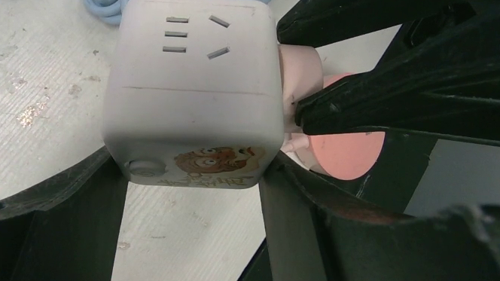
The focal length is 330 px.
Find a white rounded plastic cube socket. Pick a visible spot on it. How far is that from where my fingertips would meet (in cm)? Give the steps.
Where the fingertips would meet: pixel (193, 145), depth ≈ 14.9 cm
White rounded plastic cube socket: pixel (193, 123), depth ≈ 9.3 cm
Ahead = object depth − fingertip depth = 9.3 − 14.9 = -5.6 cm
Right of the fingertips ≈ 0.2 cm
Down from the fingertips ≈ -1.3 cm
Distance = √(ahead² + right² + down²) = √((-5.6)² + 0.2² + (-1.3)²) = 5.8 cm
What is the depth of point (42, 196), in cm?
8.4
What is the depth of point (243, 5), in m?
0.12
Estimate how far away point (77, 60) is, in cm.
24.8
